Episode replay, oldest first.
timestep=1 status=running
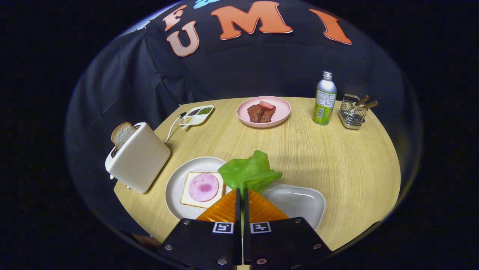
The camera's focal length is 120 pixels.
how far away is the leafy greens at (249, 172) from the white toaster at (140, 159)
32.9 cm
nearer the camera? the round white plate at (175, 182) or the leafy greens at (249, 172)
The leafy greens
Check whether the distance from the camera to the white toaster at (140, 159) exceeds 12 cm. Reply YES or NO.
YES
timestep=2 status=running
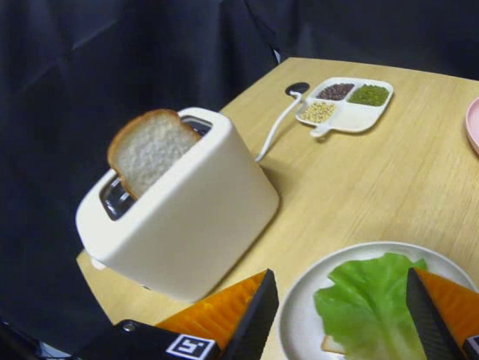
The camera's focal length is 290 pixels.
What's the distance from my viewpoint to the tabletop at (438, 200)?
28.8 cm
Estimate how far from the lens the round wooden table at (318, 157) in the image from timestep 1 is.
26.8 cm
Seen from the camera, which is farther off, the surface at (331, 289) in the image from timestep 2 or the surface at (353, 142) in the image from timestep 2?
The surface at (353, 142) in the image from timestep 2
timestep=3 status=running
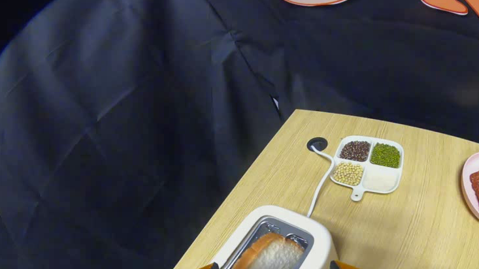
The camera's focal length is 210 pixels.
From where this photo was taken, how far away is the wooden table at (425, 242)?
21.9 cm
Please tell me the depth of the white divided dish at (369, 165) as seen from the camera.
39.9 cm
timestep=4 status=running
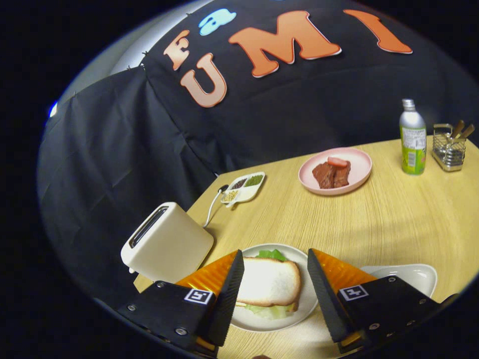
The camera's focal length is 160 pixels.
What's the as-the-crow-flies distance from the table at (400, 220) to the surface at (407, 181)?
12.8 cm
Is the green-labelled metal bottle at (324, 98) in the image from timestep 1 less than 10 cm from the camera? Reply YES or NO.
NO
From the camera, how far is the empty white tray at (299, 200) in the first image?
19.3 cm
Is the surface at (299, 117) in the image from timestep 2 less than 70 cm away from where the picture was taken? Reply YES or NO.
YES
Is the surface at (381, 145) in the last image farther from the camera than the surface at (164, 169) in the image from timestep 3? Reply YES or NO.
NO
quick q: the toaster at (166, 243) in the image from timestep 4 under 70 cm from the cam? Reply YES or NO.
YES
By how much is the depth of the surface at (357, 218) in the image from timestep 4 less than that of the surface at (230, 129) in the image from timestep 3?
69.3 cm
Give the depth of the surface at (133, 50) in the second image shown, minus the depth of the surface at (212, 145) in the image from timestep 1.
45.3 cm
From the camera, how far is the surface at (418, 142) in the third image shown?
39.5 cm
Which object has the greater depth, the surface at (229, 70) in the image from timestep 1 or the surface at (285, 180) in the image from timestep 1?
The surface at (229, 70) in the image from timestep 1
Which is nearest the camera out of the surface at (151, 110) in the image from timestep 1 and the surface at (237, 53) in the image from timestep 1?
The surface at (237, 53) in the image from timestep 1
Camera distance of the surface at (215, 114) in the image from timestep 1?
54.5 cm
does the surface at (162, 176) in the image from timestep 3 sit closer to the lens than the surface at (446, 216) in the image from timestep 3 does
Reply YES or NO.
NO
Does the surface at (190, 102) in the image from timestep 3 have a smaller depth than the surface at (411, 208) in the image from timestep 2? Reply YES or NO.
NO
